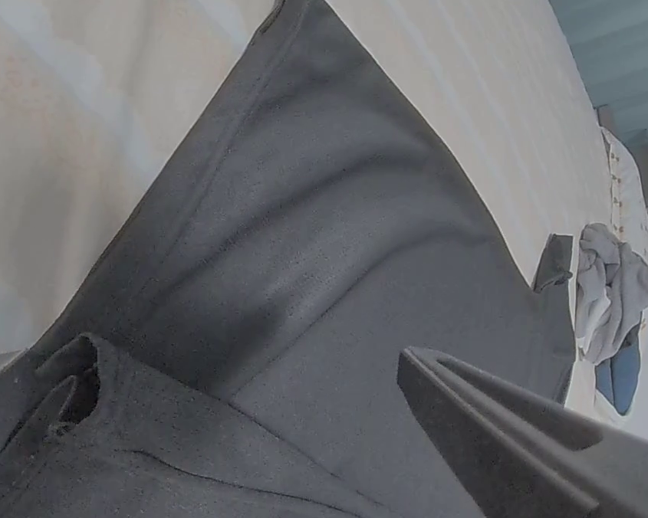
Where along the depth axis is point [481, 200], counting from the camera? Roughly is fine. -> Point [481, 200] sits about 333 mm away.
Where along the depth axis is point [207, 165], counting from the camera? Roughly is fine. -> Point [207, 165] sits about 143 mm away.
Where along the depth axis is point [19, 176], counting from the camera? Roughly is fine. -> Point [19, 176] sits about 96 mm away.
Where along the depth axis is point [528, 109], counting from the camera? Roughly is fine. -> Point [528, 109] sits about 514 mm away.
